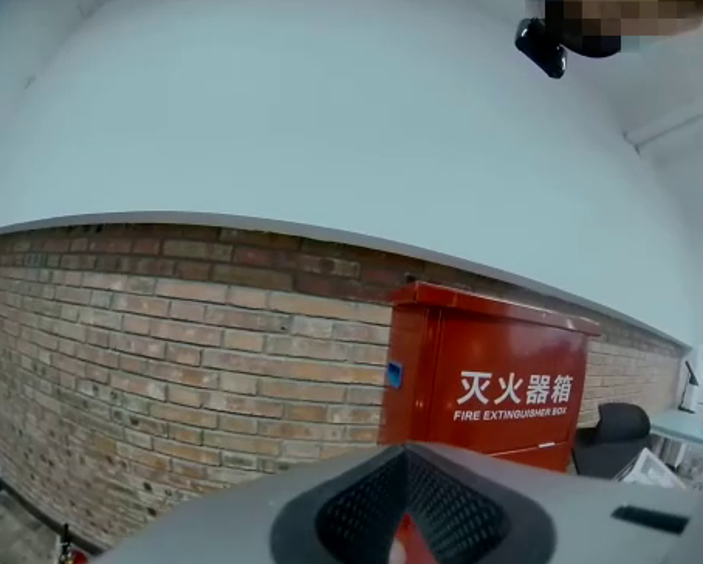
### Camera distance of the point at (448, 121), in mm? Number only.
642

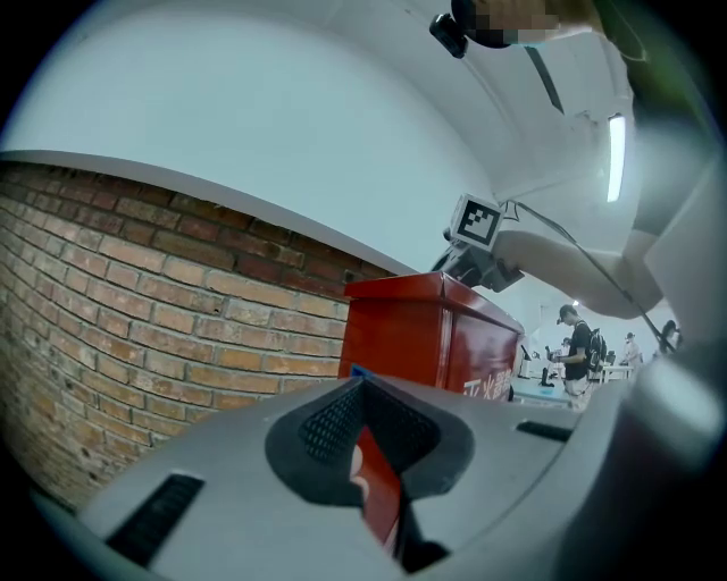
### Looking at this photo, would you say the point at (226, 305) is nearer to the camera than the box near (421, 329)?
no

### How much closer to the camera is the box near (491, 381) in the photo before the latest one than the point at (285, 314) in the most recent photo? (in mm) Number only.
192

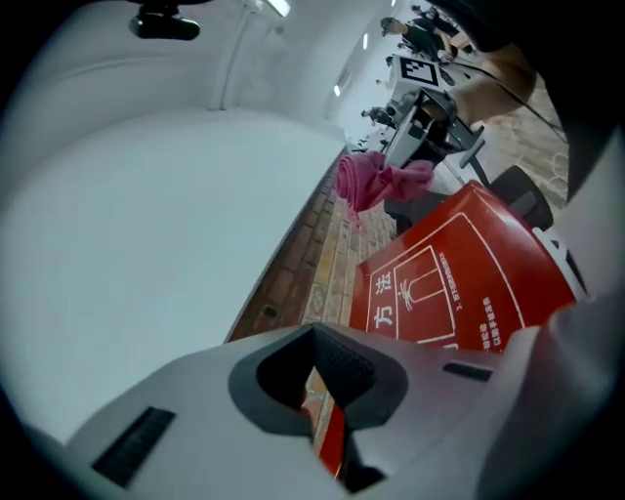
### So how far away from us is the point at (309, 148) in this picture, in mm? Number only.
972

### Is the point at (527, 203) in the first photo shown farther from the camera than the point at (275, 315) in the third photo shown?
yes

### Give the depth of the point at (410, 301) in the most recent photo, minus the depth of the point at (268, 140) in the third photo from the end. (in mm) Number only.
-467

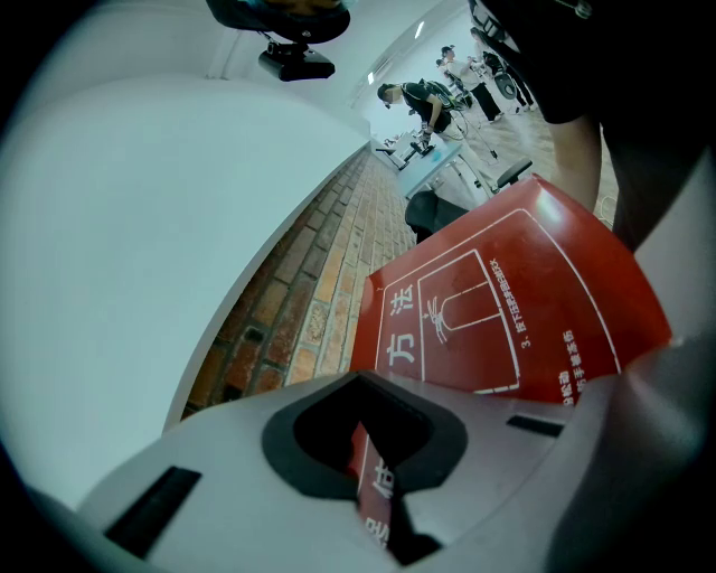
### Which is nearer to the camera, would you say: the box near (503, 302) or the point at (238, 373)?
box near (503, 302)

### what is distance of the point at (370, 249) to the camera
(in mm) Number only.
716

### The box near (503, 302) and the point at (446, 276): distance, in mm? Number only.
51

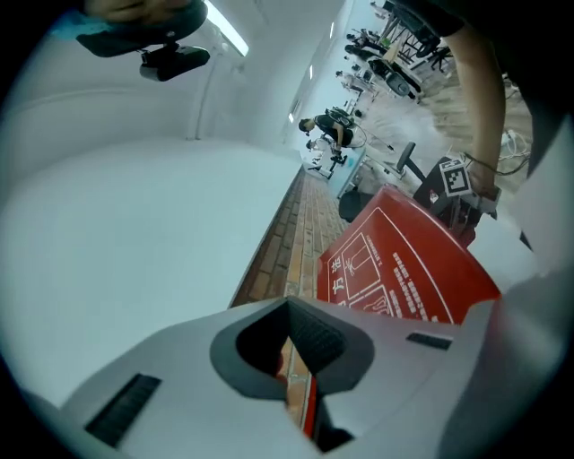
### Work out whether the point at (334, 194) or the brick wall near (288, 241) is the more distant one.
point at (334, 194)

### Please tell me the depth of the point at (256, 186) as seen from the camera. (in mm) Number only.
751

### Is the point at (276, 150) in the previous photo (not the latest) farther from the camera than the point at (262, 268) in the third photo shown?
yes

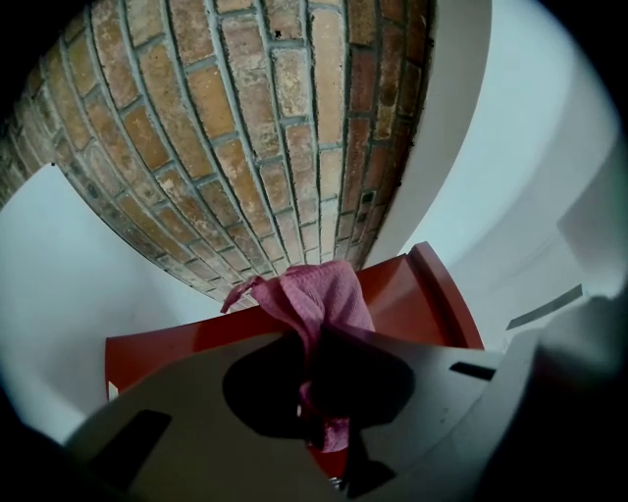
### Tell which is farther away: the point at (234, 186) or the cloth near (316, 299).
point at (234, 186)

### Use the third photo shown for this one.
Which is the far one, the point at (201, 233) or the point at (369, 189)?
point at (201, 233)

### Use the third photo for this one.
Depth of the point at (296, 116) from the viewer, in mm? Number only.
2187

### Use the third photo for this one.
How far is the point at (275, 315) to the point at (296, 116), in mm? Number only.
3259

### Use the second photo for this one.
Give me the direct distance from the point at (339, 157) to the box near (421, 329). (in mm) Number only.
495

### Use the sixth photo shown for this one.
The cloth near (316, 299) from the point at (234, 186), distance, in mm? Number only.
263

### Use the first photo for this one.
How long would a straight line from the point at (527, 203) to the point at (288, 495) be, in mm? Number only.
874

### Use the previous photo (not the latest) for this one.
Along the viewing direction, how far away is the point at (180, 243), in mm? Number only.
287

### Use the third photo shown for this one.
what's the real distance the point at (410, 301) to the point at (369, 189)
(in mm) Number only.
139

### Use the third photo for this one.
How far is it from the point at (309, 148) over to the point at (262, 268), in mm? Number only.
1063

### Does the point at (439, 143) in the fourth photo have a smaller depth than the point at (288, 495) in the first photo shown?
no

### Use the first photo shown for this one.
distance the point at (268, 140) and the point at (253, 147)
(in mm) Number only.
43

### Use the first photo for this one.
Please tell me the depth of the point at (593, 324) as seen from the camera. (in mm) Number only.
263

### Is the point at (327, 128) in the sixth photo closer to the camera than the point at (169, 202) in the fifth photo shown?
yes

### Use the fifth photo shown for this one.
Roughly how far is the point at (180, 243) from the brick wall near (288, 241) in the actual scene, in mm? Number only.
490

